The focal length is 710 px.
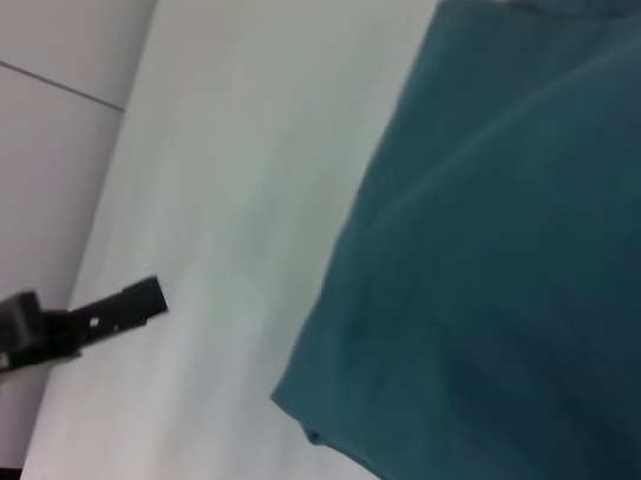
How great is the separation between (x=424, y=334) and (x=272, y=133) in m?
0.22

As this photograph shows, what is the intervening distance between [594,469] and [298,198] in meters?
0.25

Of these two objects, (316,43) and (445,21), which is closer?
(445,21)

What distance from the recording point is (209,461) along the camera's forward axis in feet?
1.50

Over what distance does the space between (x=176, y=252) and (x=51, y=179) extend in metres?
0.25

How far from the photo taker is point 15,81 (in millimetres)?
708

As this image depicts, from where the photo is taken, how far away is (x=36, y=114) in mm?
723

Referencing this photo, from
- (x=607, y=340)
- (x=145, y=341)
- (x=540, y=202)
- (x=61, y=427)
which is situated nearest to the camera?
(x=607, y=340)

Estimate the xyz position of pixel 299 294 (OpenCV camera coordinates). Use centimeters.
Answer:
(-1.3, 3.3, 42.6)

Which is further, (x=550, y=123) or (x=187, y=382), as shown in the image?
(x=187, y=382)

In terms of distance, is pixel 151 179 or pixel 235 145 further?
pixel 151 179

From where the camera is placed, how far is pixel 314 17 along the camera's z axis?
0.49 m

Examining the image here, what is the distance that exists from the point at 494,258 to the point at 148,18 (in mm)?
575

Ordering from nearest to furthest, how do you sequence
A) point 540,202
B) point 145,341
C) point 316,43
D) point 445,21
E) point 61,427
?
point 540,202 → point 445,21 → point 316,43 → point 145,341 → point 61,427

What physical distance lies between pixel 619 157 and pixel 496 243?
62 mm

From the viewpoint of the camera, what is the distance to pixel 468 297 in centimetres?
32.0

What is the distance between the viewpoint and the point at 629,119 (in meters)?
0.28

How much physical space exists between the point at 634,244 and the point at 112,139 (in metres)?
0.62

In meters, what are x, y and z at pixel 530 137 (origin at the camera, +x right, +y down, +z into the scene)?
(0.093, -0.045, 0.317)

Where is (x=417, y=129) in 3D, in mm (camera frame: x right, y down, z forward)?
(51, -58, 376)

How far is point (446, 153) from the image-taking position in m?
0.35

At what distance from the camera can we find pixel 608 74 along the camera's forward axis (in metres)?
0.29

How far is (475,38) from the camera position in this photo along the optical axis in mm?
361
